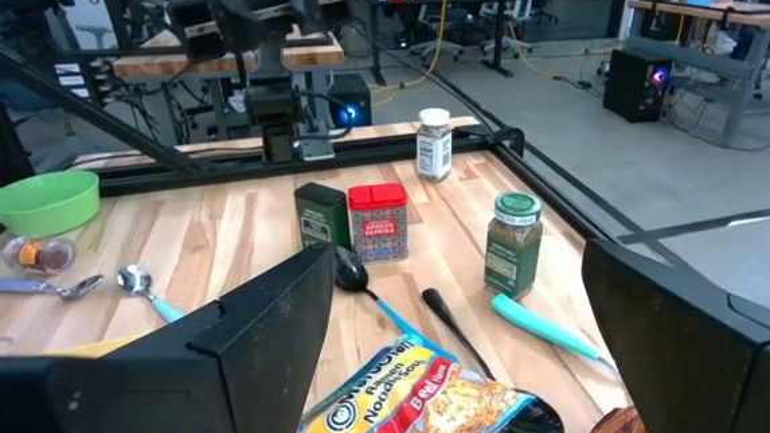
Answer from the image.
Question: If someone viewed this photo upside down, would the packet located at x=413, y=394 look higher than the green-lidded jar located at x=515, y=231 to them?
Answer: yes

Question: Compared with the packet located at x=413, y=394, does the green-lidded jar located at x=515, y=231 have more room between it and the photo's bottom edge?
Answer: yes

